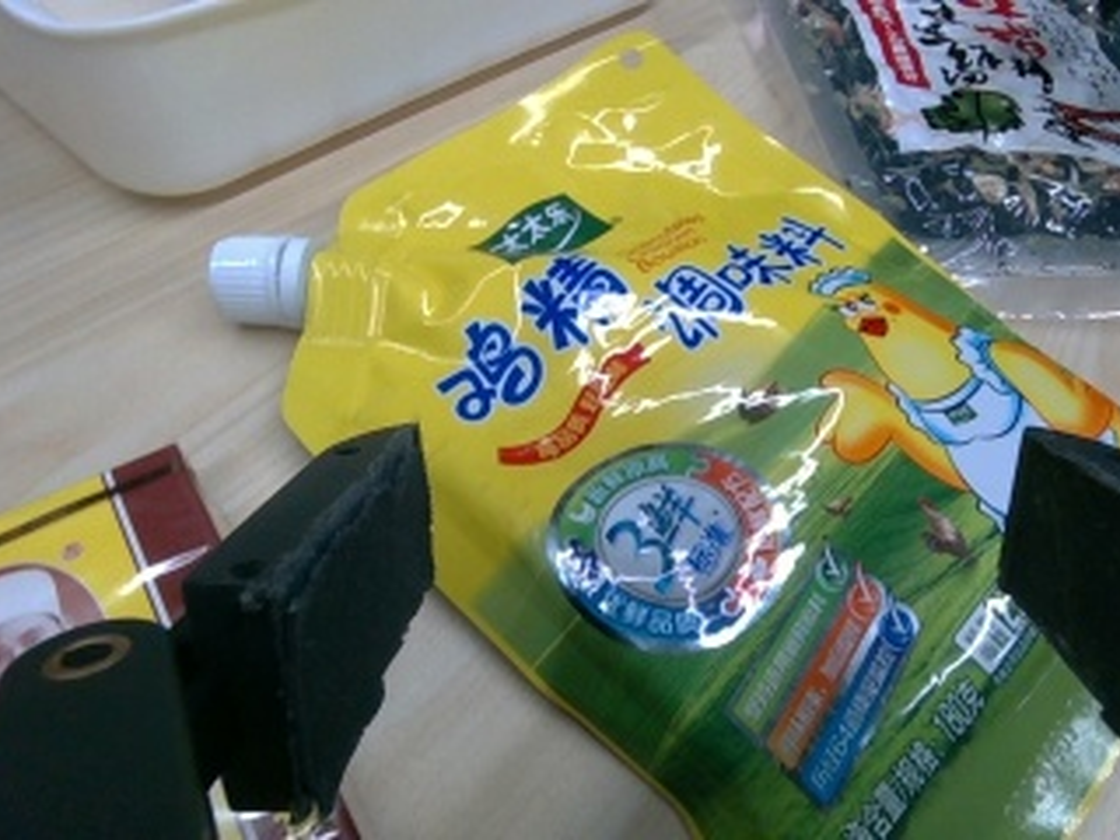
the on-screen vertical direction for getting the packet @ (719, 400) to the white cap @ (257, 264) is up
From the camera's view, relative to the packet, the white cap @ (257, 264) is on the left.
